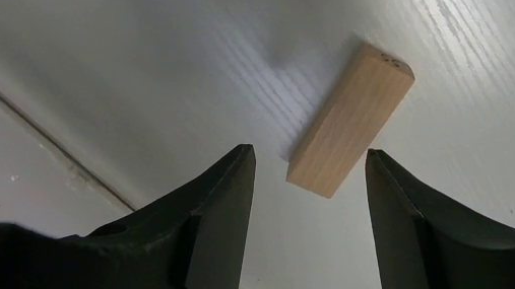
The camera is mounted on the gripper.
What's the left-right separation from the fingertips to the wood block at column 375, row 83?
Right 2.9 centimeters.
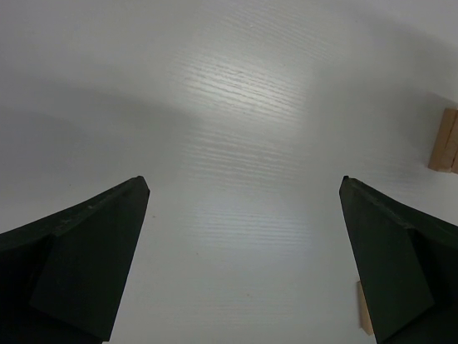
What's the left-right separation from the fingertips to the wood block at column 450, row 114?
Right 23.2 centimeters.
